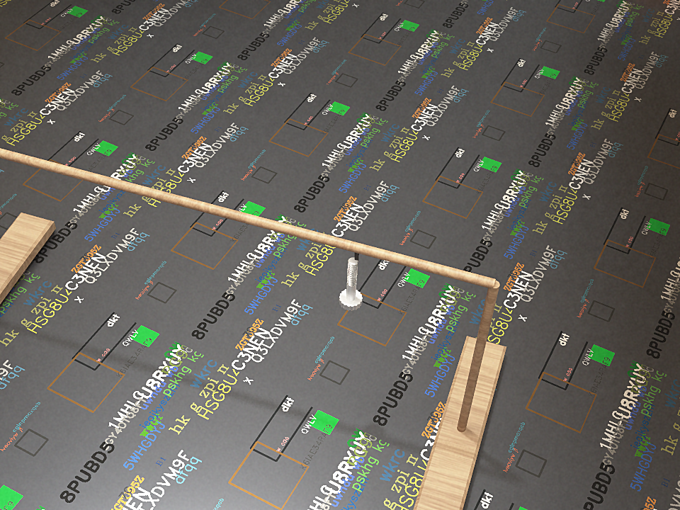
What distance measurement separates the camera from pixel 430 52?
3.167 feet

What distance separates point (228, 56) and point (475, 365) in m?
0.477

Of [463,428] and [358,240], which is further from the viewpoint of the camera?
[358,240]

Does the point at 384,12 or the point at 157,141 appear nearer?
the point at 157,141

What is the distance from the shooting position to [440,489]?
2.075 feet

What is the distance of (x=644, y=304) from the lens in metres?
0.757

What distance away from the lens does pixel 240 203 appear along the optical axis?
2.682 ft

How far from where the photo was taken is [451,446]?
2.145ft

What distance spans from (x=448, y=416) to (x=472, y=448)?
0.028 metres

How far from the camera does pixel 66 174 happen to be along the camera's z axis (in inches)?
23.57

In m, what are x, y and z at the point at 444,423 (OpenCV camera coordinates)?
(0.071, 0.115, 0.666)

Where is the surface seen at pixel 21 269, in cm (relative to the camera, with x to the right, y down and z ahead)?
(-24.6, 1.1, 75.3)

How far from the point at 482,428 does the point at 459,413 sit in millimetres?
19

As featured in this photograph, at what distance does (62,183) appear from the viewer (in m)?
0.828

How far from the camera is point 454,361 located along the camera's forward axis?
0.715 metres

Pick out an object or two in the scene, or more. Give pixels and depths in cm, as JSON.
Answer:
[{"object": "bolt", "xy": [350, 294], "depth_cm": 59.0}]

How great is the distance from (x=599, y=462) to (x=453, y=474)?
0.105 m
